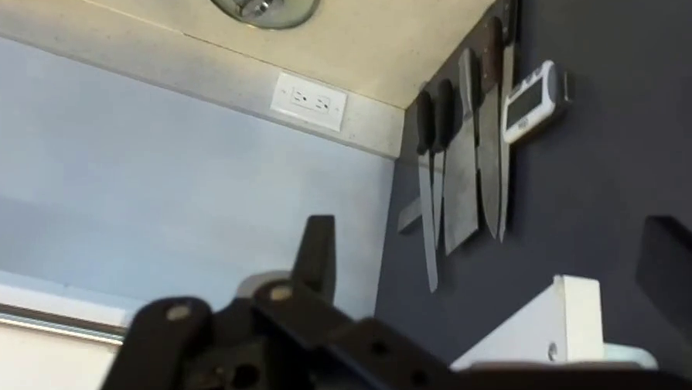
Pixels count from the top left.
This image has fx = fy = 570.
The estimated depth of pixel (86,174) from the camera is 0.845 meters.
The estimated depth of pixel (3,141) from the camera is 0.824 meters.
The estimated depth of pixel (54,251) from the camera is 0.801 meters.
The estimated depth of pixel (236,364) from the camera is 0.116 meters.
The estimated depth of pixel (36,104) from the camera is 0.854 meters.
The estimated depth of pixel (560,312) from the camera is 0.292 meters.
